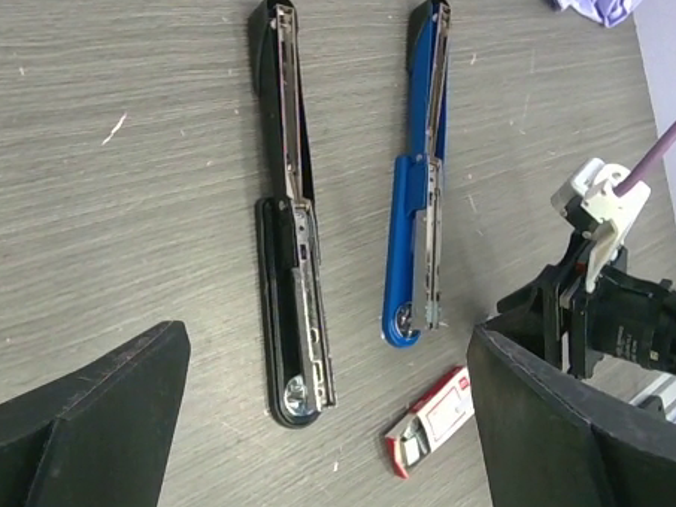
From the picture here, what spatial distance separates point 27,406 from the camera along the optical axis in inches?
3.48

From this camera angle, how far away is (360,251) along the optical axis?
44.8 cm

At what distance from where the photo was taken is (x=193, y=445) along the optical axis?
0.358 metres

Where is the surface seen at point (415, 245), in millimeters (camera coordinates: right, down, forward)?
(60, -6, 455)

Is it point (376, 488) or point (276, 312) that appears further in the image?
point (376, 488)

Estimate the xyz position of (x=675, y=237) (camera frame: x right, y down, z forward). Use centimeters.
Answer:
(43.6, -2.0, 75.6)

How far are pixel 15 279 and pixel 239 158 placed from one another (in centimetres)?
15.7

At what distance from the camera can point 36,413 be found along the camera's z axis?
8.4 cm

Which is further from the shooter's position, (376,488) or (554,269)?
(376,488)

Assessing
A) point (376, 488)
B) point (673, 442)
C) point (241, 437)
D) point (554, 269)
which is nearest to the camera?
point (673, 442)

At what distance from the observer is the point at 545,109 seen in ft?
1.998

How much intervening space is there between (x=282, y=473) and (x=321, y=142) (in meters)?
0.237

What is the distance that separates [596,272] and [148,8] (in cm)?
33.5

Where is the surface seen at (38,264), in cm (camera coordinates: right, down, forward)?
(-16.4, 0.6, 31.7)

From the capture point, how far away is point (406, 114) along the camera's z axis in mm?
491

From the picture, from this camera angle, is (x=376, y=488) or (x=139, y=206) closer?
(x=139, y=206)

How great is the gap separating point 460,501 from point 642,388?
31.9 cm

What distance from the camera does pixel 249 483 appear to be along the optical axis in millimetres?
378

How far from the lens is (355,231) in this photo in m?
0.448

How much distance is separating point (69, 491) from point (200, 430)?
29.4cm

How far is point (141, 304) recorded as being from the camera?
0.348 meters

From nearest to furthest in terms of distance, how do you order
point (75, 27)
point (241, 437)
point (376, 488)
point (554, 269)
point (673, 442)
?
point (673, 442) < point (75, 27) < point (241, 437) < point (554, 269) < point (376, 488)

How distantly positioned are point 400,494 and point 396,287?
0.161 metres
